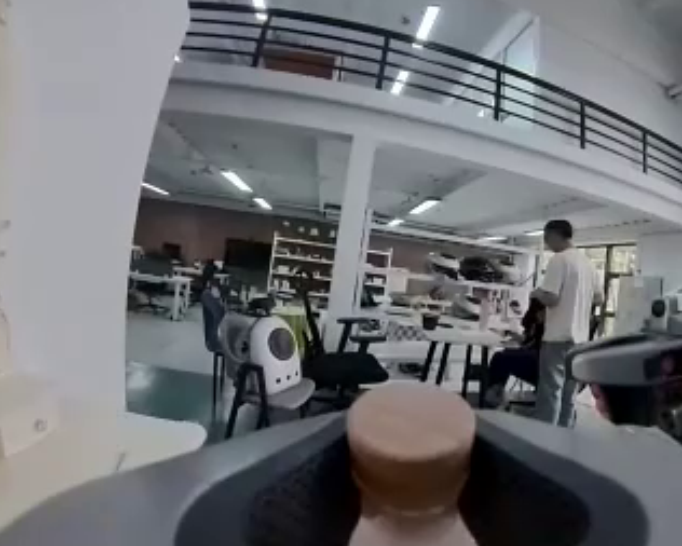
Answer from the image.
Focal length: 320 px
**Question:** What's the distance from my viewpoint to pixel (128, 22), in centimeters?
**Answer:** 73.2cm or so.

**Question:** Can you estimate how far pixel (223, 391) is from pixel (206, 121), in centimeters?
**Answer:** 273.1cm or so.

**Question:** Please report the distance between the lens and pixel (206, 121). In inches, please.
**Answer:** Depth: 129.5in.

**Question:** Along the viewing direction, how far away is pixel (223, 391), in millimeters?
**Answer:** It's roughly 2760mm from the lens.

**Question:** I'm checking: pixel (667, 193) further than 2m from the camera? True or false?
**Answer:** true

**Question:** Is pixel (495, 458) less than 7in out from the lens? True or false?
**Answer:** true

